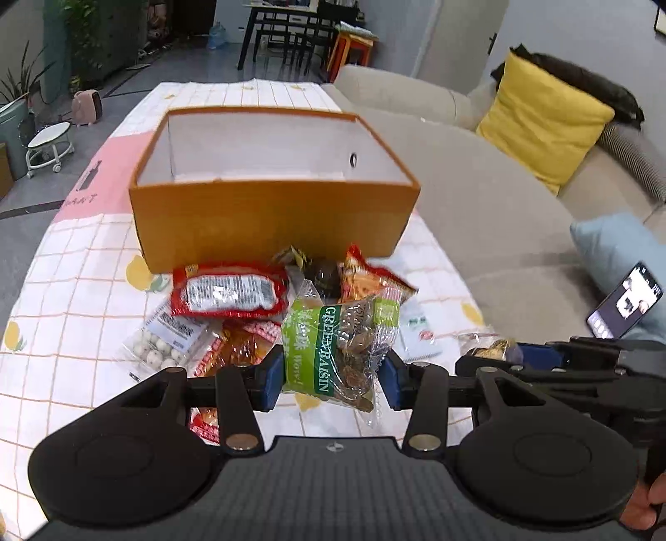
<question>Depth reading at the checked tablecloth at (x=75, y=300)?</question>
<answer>25.0 centimeters</answer>
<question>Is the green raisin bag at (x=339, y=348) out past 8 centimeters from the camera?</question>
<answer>yes</answer>
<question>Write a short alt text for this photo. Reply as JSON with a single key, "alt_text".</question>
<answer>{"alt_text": "A black gripper holding a green and clear food bag above a table with snack packets and an open box, beside a beige sofa"}</answer>
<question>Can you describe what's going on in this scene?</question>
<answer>A black gripper is holding a clear and green food bag over a table with a checked cloth, where more snack packets lie in front of an open box. A beige sofa with cushions stands to the right, and a dining area is visible in the background.</answer>
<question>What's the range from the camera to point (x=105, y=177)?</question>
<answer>39.1 centimeters</answer>
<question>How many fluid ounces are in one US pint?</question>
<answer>16 fluid ounces</answer>
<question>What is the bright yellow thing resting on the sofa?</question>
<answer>A pillow</answer>
